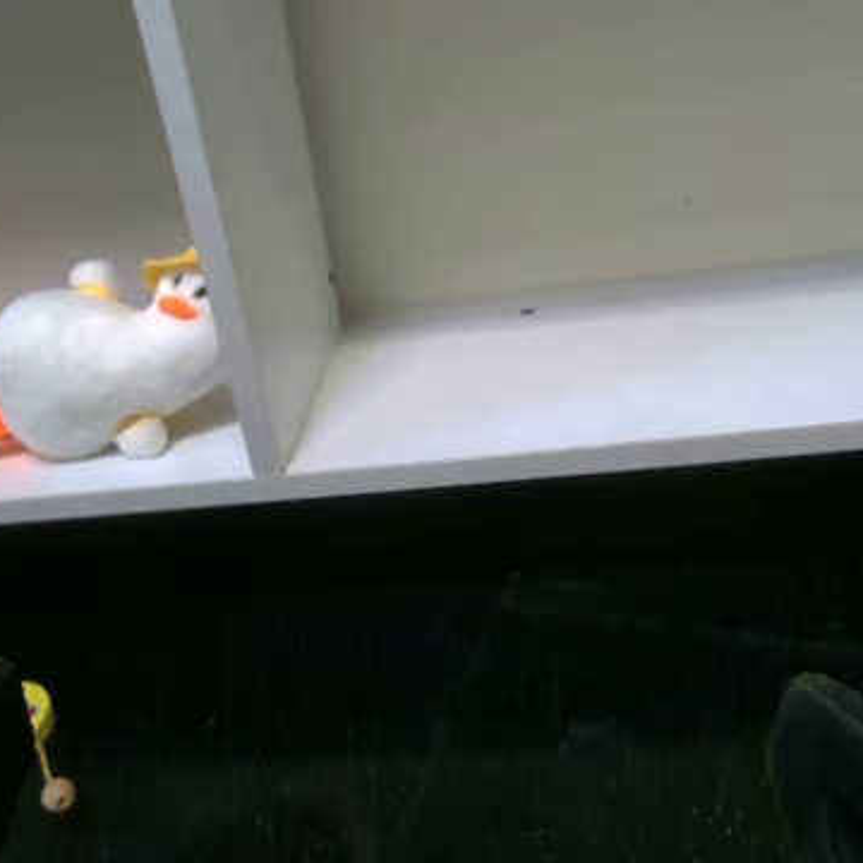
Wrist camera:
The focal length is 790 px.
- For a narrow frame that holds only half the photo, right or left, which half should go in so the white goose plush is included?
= left
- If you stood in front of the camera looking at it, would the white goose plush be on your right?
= yes
